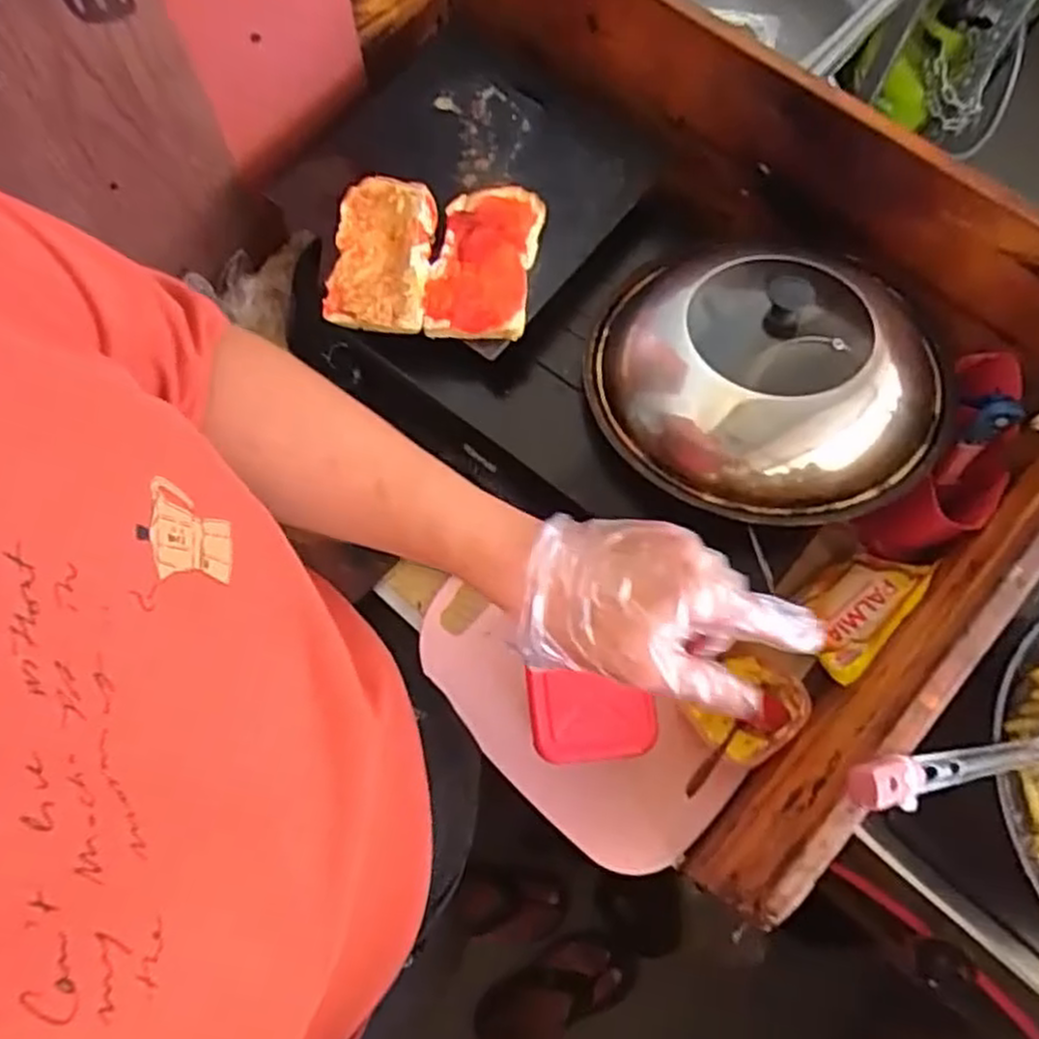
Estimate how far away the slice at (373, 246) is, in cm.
73.0
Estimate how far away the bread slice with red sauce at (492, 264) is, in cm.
72.3
